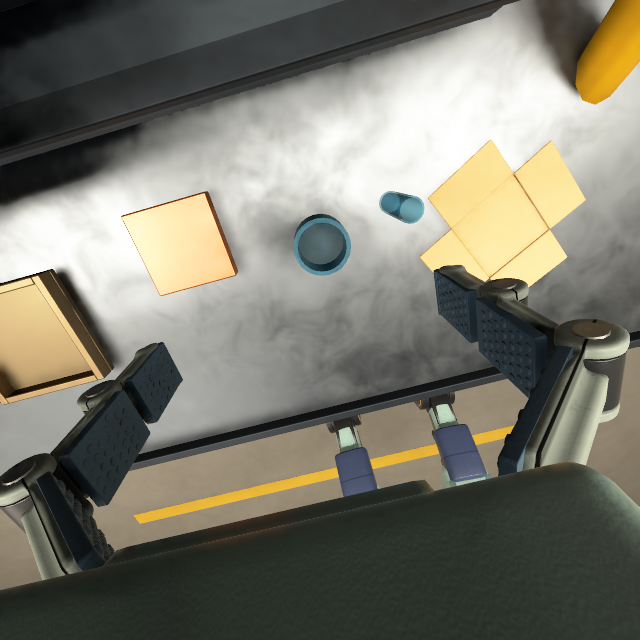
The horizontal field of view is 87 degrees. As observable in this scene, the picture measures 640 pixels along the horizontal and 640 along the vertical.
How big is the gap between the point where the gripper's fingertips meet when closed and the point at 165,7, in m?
0.270

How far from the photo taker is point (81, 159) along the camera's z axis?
363mm

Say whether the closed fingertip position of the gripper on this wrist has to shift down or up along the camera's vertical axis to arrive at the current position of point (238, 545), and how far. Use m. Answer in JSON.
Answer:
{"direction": "down", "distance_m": 0.026}

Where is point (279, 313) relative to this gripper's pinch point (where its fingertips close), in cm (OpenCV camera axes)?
(-4.6, -1.2, 28.1)

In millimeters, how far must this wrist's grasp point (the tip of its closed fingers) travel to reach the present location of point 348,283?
277

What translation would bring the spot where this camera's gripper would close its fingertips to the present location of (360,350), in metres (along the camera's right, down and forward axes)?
(0.068, 0.040, 0.311)

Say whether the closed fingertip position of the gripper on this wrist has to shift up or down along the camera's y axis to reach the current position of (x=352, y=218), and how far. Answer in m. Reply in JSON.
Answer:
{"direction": "up", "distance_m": 0.127}

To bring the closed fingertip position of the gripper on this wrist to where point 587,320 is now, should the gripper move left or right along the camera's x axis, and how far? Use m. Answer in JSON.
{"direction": "right", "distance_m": 0.085}

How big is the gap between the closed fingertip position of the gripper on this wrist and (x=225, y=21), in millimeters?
253

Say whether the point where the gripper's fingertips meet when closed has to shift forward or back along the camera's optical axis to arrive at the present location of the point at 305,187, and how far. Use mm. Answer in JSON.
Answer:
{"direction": "forward", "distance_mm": 217}

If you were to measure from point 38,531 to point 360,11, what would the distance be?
1.155ft

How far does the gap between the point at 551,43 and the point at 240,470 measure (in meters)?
1.763

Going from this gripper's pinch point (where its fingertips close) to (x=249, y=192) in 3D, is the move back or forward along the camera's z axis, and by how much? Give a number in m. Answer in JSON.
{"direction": "forward", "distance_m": 0.216}

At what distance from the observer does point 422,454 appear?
65.13 inches

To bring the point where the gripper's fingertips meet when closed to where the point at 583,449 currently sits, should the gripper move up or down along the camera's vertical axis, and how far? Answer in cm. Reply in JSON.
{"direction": "down", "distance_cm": 2.4}

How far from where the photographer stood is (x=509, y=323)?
105mm

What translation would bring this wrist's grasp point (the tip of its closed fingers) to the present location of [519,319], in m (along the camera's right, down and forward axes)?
(0.072, -0.004, -0.065)

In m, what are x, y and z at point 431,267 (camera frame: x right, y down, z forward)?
(0.144, -0.068, 0.431)

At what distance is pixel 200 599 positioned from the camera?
0.127 ft

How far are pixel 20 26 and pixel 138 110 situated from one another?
0.297 feet
